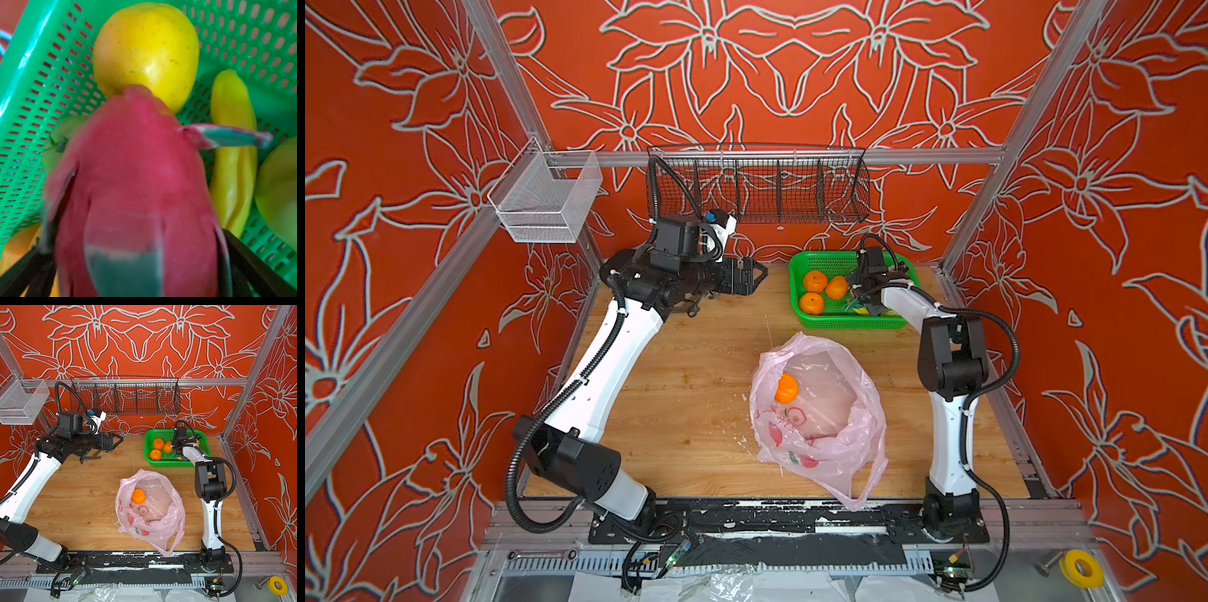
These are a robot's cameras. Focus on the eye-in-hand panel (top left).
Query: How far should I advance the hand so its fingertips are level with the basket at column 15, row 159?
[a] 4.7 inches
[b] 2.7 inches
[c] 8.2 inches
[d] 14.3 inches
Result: [b]
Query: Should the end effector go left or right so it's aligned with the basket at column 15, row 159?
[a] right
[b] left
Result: [b]
